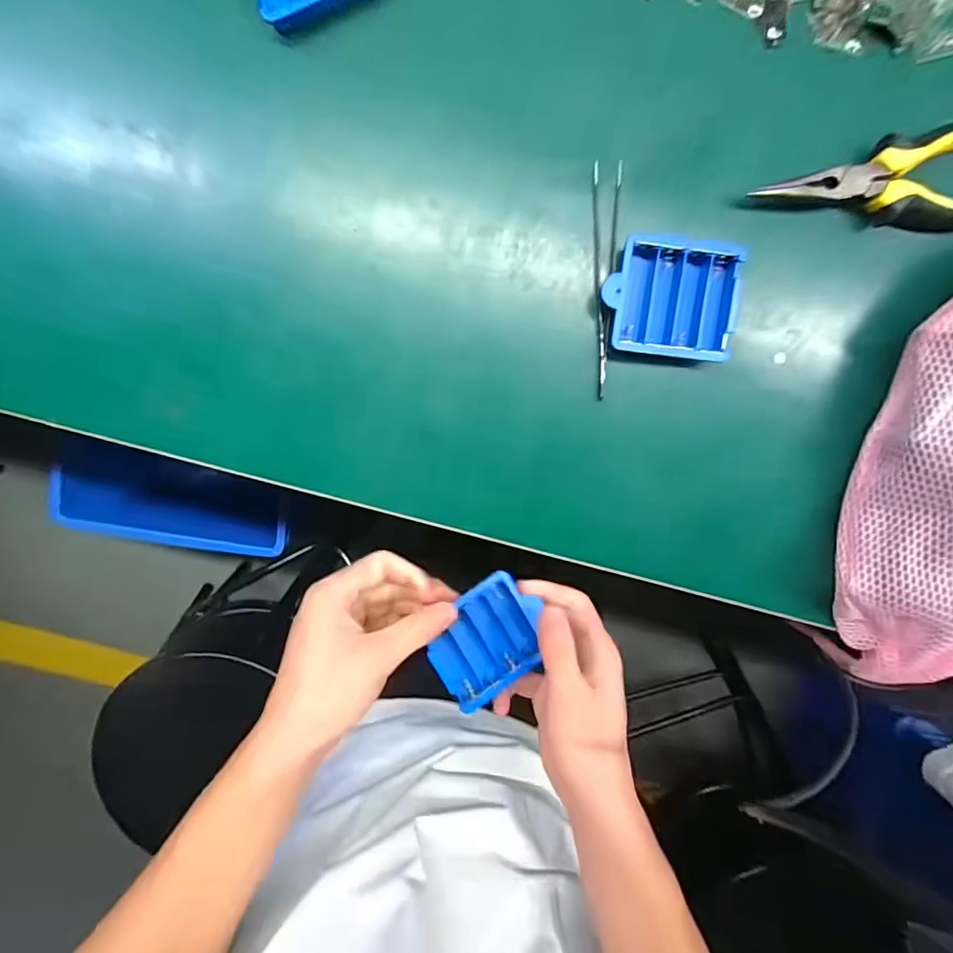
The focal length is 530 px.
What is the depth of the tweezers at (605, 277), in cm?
31.7
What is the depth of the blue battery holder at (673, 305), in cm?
31.0
